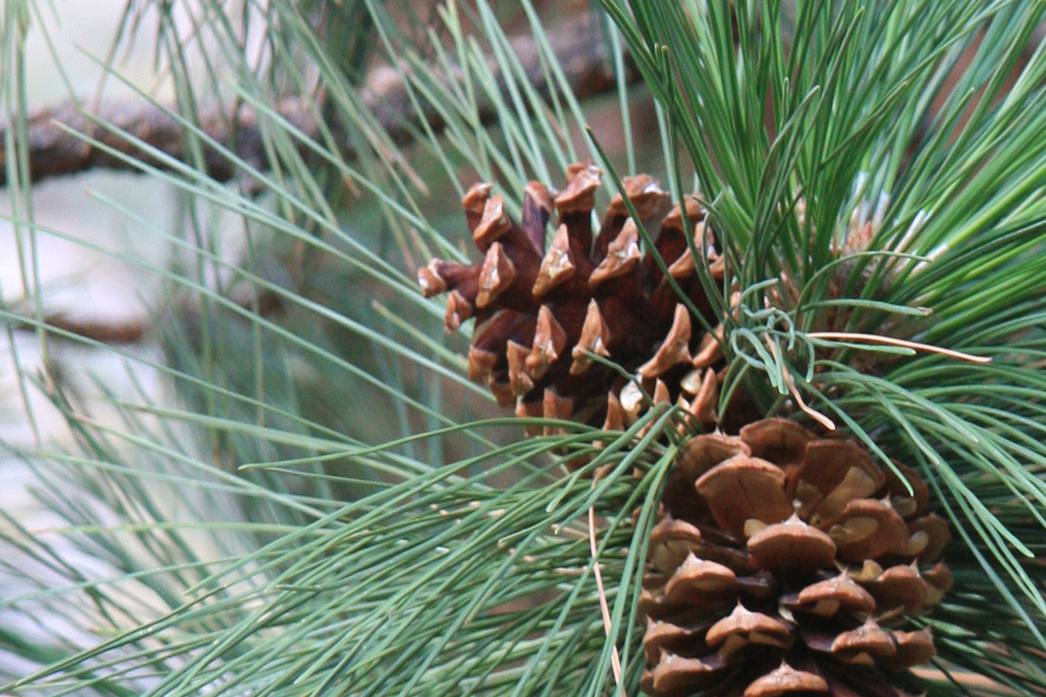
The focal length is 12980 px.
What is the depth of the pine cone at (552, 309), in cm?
227.9
